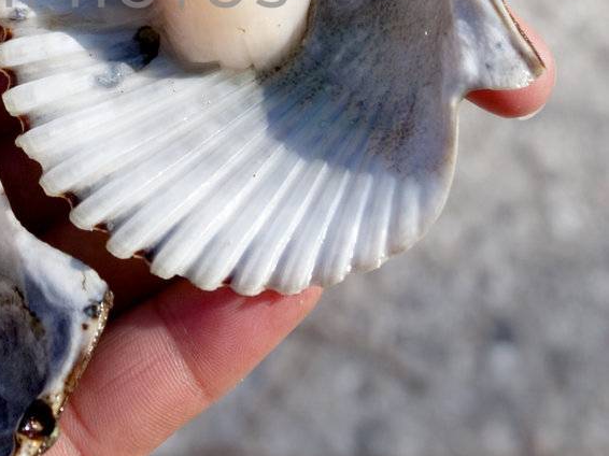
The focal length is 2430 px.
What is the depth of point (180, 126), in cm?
36.6
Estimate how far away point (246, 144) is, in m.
0.365
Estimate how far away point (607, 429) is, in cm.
45.3
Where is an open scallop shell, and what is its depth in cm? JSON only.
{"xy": [279, 126], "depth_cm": 36.7}
